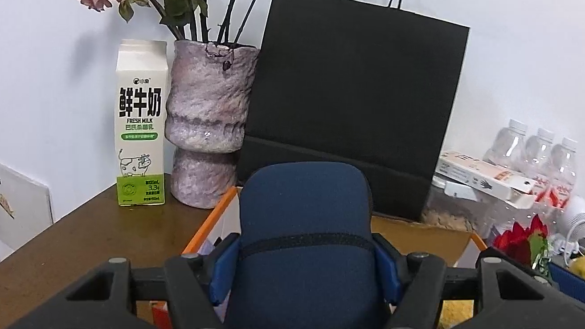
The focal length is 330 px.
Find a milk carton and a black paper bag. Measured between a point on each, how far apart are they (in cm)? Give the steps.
Milk carton: at (140, 101), depth: about 39.4 cm
Black paper bag: at (355, 83), depth: about 39.5 cm
Gap across the image: about 27.7 cm
Depth gap = 39.5 - 39.4 = 0.1 cm
Total distance = sqrt(gap across the image^2 + depth gap^2) = sqrt(27.7^2 + 0.1^2) = 27.7 cm
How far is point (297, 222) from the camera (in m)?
0.136
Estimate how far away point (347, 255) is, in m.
0.121
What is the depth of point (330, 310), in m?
0.106
